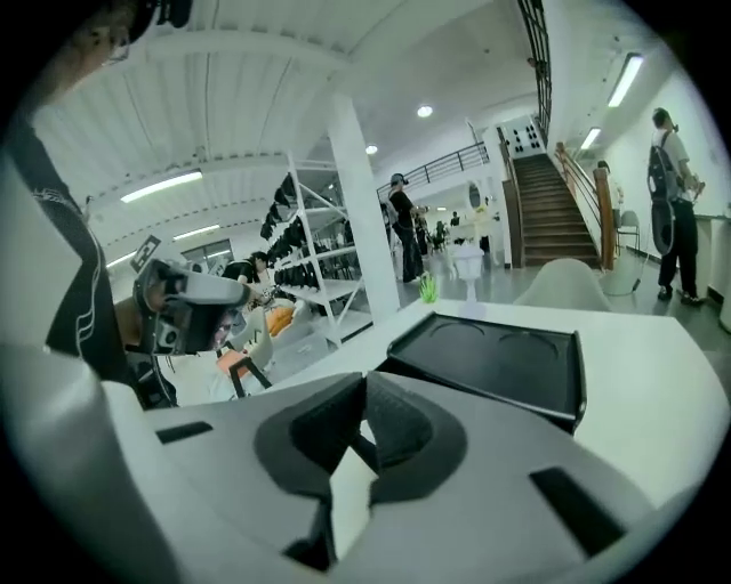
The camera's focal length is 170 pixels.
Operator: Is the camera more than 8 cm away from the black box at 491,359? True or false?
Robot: true
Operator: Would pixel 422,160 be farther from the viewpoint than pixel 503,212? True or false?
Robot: true
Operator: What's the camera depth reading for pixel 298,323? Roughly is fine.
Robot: 210 cm
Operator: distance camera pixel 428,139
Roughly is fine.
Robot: 425 cm
